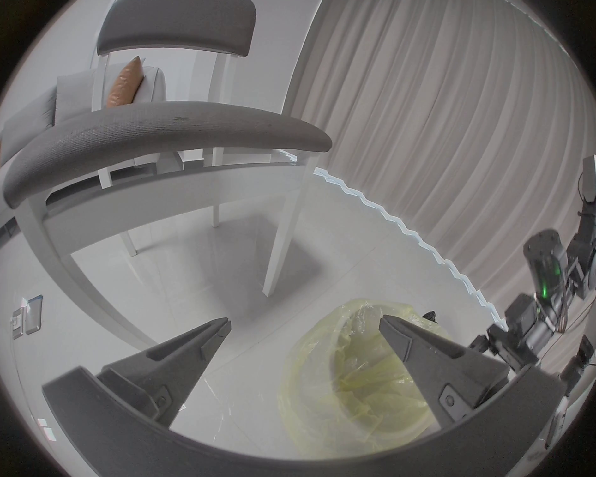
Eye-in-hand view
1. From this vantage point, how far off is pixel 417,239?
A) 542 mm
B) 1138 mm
B)
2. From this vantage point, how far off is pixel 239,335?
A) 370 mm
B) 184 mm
A)
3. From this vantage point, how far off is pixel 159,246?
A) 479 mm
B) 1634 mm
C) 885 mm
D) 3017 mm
A)
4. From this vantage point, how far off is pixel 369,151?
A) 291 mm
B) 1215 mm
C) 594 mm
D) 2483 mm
B)
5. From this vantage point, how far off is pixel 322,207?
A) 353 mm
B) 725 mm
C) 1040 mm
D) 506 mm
C)
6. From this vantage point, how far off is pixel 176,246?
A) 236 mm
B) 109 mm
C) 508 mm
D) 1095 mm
C)
